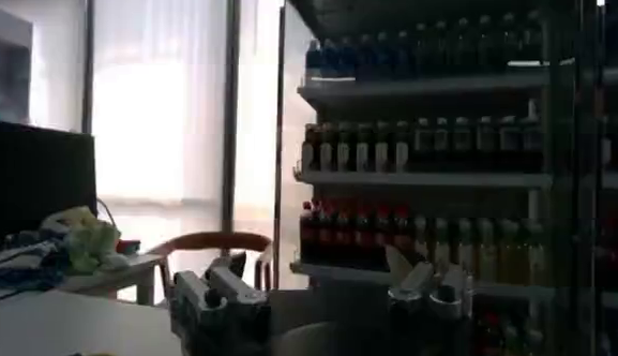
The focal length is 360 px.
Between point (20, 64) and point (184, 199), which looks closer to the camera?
point (184, 199)

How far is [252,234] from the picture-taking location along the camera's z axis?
1926 mm

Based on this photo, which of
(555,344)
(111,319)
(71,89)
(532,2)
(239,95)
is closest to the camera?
(111,319)

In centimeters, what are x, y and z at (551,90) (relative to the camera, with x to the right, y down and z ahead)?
(80.5, -28.9, 117.2)

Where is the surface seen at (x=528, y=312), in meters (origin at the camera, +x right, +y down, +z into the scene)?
(0.813, 0.497, 1.292)

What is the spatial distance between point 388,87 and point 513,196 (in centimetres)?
71.1

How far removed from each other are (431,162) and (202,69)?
1.619m

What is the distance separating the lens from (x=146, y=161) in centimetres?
237.8

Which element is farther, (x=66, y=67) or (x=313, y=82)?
(x=66, y=67)

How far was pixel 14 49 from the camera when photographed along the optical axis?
2.670 meters

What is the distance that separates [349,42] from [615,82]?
34.76 inches

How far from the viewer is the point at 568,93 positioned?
3.627ft

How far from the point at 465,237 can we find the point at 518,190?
0.454m

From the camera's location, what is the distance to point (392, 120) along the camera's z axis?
5.145 ft

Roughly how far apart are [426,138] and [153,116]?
184.2 centimetres

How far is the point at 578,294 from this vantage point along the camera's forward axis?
1016 mm

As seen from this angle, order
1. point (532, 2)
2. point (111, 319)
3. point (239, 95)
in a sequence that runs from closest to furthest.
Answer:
point (111, 319) < point (532, 2) < point (239, 95)

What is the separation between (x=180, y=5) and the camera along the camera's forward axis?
2.336 m

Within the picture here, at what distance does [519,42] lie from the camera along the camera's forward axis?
1.227 metres

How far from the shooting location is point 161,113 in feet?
7.723

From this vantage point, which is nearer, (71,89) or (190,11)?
(190,11)

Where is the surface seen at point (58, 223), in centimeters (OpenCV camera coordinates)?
(-74.8, 13.6, 104.8)

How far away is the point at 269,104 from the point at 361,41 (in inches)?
33.09
